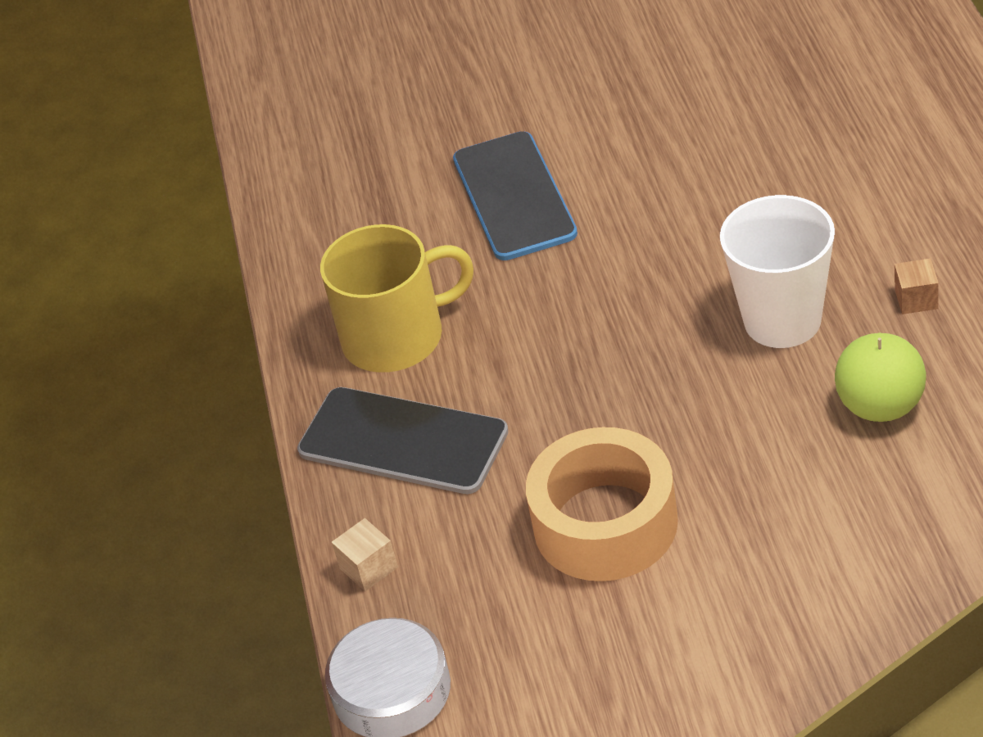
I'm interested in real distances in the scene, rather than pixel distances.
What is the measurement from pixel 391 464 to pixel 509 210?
29.6cm

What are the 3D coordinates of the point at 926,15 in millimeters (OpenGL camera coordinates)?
(400, 324, -1945)

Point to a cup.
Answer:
(779,245)

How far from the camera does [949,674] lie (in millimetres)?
1417

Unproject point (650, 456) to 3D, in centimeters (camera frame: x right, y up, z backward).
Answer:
(11.7, -6.5, -155.7)

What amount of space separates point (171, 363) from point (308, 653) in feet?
1.973

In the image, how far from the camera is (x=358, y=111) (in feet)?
6.457

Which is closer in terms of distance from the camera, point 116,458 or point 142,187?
point 116,458

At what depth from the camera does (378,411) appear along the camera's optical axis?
5.526ft

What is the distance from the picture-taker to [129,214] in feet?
11.045

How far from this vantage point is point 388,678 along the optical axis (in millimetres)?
1467

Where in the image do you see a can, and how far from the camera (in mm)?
[387, 678], 1467 mm

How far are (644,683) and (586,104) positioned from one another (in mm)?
645

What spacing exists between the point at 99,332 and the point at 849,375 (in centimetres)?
181.9

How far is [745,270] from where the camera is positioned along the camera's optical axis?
161.6 cm

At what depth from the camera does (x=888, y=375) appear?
156.8 centimetres

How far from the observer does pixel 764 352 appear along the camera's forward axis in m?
1.680

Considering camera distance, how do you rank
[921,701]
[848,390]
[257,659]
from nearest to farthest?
1. [921,701]
2. [848,390]
3. [257,659]

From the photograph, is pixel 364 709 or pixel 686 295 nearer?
pixel 364 709
